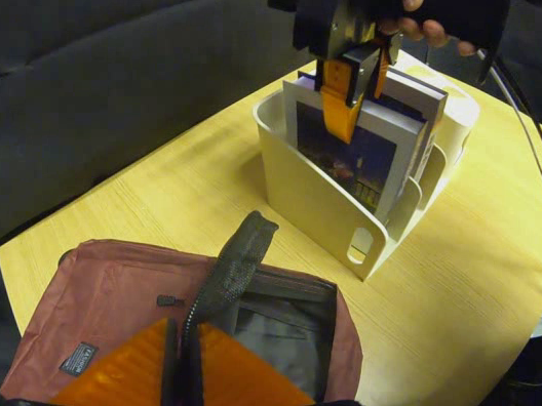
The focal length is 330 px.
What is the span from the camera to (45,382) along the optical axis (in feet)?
0.77

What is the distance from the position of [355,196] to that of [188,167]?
34.0cm

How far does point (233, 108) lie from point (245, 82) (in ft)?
0.25

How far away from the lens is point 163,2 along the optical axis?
36.8cm

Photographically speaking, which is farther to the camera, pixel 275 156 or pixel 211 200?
pixel 211 200

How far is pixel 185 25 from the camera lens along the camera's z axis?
42.8 cm

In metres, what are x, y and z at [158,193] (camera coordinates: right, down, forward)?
(-0.204, -0.020, 0.573)

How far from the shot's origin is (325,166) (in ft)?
1.37

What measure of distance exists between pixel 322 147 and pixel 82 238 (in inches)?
17.22

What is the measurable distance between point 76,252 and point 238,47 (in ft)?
1.63

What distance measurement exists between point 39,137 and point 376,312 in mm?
573

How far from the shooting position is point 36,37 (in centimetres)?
27.3

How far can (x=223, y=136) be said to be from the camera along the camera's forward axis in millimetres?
658

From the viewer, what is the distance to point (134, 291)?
0.34 metres

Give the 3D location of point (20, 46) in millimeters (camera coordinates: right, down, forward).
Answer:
(-283, -221, 265)

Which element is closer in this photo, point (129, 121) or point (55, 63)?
point (55, 63)

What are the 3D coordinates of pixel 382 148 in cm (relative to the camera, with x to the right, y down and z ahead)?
(11.9, -6.2, 32.7)

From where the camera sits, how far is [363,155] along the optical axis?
0.35m

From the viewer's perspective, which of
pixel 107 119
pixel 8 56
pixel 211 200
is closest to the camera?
pixel 8 56

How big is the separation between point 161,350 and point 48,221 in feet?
1.89

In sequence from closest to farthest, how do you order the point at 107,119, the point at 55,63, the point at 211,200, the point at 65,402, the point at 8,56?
the point at 65,402
the point at 8,56
the point at 55,63
the point at 107,119
the point at 211,200

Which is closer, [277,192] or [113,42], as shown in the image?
[113,42]

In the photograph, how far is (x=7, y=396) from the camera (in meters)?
0.21
